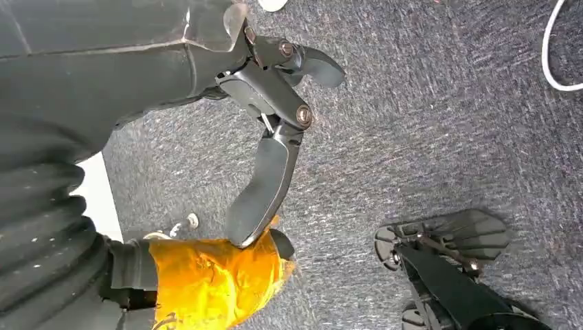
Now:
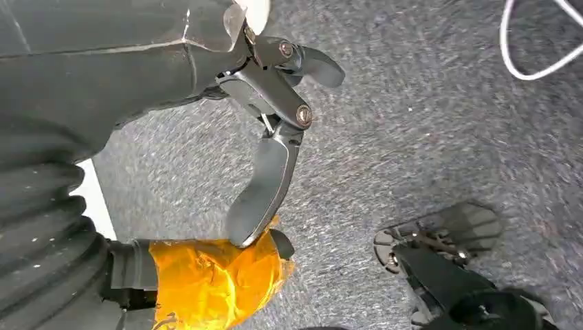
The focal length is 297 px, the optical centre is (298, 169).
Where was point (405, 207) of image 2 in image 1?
[412, 206]
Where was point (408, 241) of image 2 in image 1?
[411, 241]
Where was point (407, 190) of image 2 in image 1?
[416, 189]
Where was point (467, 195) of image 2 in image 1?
[478, 202]
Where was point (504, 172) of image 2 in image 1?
[520, 184]
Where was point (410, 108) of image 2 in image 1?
[431, 106]
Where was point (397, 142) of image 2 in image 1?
[413, 139]
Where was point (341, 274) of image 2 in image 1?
[337, 264]
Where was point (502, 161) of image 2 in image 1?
[520, 172]
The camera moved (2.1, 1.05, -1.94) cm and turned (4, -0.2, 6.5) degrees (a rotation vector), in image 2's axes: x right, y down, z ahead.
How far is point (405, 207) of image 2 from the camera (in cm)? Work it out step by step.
Same point in image 1: (412, 206)
Lens distortion: small
Without the rotation = (412, 206) rotated by (-4, 0.2, -6.5) degrees = (419, 214)
Shift in x = 419 - 405 = 14 px
Pixels from centre = 419 - 298 = 121 px
Depth = (focal length * move right - pixels from centre * move ahead) / shift = (297 * 2.1 - 121 * (-1.94)) / 14 = (623.7 - (-234.74)) / 14 = 858.44 / 14 = 61.3 cm
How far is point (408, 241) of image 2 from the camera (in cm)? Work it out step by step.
Same point in image 1: (411, 241)
Lens distortion: small
Without the rotation = (411, 241) rotated by (-4, 0.2, -6.5) degrees = (423, 250)
Shift in x = 423 - 408 = 15 px
Pixels from centre = 423 - 298 = 125 px
Depth = (focal length * move right - pixels from centre * move ahead) / shift = (297 * 2.1 - 125 * (-1.94)) / 15 = (623.7 - (-242.5)) / 15 = 866.2 / 15 = 57.7 cm
